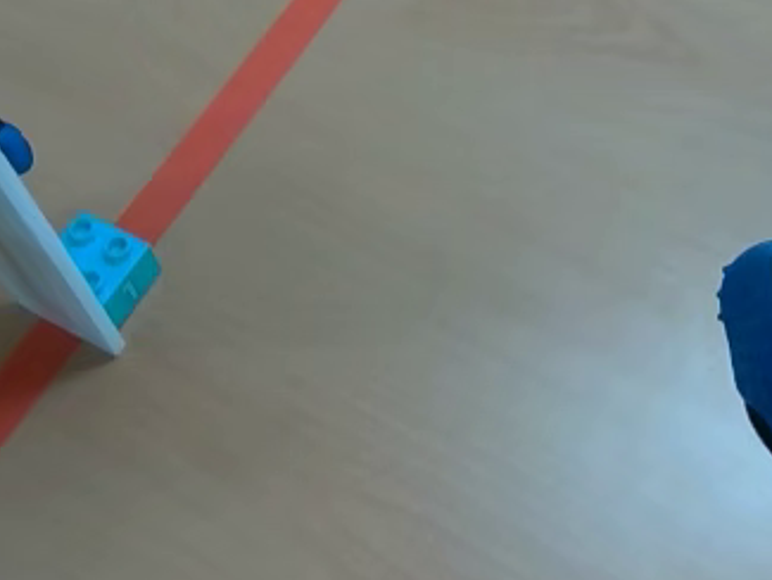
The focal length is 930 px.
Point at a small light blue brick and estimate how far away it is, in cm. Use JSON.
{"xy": [119, 267], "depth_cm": 33.5}
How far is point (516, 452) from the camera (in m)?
0.33
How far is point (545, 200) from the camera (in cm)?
37.3
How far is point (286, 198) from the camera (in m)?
0.38
